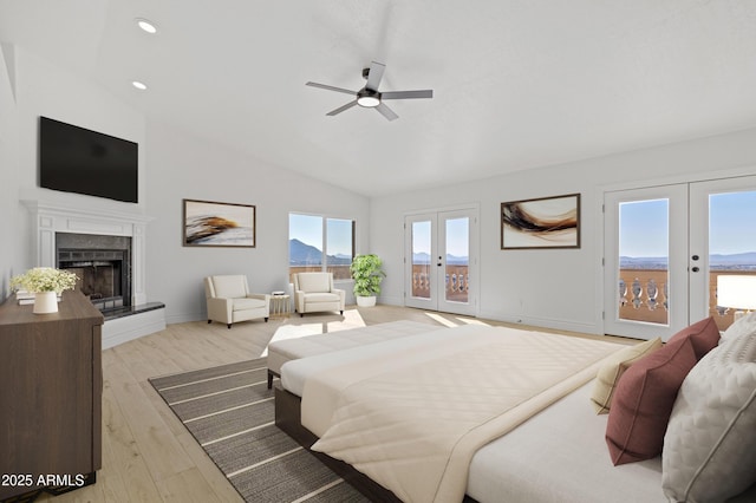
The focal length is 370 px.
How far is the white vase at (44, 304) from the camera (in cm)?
194.4
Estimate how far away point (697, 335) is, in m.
1.449
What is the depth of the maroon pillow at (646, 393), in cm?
108.4
